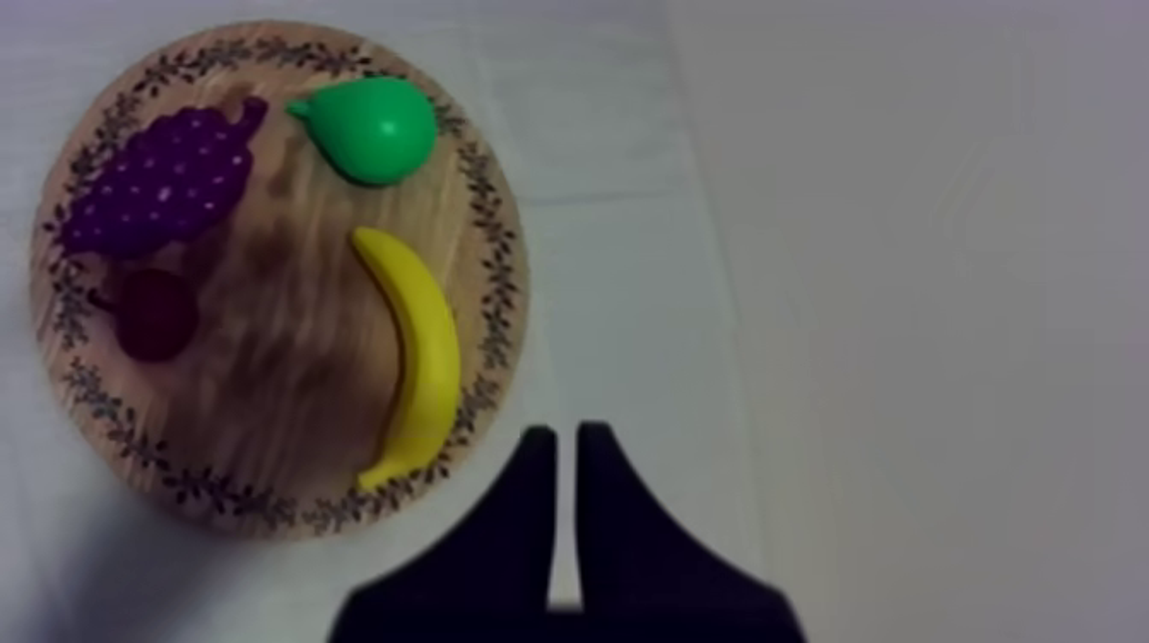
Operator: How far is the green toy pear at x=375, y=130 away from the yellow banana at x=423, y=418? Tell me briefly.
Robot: It comes to 15.7 centimeters.
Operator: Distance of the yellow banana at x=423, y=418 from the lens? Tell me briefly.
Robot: Around 34.8 centimeters.
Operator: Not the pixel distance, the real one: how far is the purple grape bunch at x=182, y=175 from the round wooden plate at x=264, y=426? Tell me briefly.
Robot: It comes to 14.0 centimeters.
